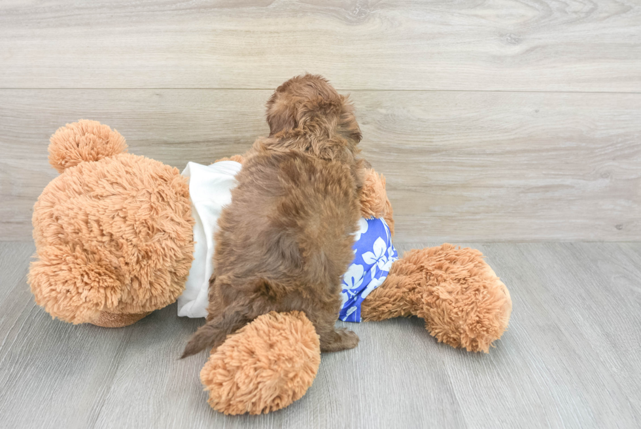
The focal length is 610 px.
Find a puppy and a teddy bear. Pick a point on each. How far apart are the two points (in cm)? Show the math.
Puppy: at (290, 218), depth: about 51.7 cm
Teddy bear: at (152, 258), depth: about 53.2 cm
Gap in the image plane: about 12.7 cm
Depth gap = 53.2 - 51.7 = 1.5 cm
Distance = sqrt(gap in the image plane^2 + depth gap^2) = sqrt(12.7^2 + 1.5^2) = 12.8 cm
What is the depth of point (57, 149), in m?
0.591
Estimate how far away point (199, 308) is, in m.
0.575
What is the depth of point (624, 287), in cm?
70.0
